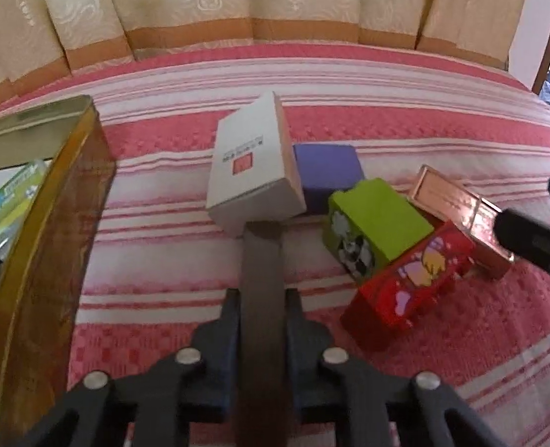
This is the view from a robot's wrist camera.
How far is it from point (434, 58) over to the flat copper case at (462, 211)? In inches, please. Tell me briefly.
14.2 inches
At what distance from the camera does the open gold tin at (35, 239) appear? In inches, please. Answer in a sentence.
That's 3.6 inches.
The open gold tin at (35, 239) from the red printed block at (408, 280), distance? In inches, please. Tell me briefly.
~5.7 inches
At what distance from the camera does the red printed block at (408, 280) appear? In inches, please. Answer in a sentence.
That's 4.1 inches.
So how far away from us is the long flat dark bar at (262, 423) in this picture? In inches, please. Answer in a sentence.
I'd estimate 3.2 inches.
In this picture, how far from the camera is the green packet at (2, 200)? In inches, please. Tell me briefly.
4.6 inches.
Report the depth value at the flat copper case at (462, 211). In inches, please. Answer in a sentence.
The depth is 5.8 inches.
